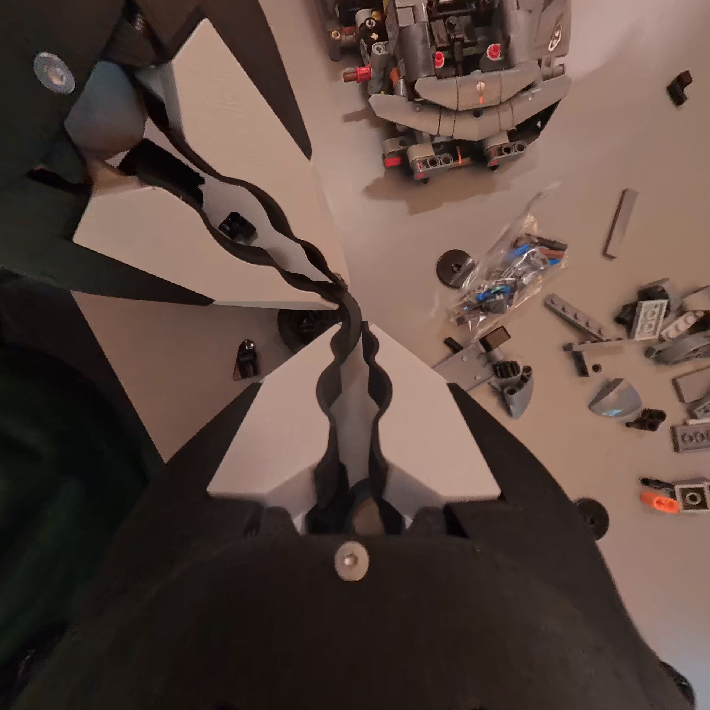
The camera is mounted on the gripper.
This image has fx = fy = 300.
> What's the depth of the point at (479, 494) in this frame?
2.5 in
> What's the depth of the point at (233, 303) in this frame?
4.6 in
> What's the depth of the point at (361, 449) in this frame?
6.9 in
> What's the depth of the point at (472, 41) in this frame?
6.4 in
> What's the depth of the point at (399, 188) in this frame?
7.5 in
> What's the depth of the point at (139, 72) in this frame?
3.2 in
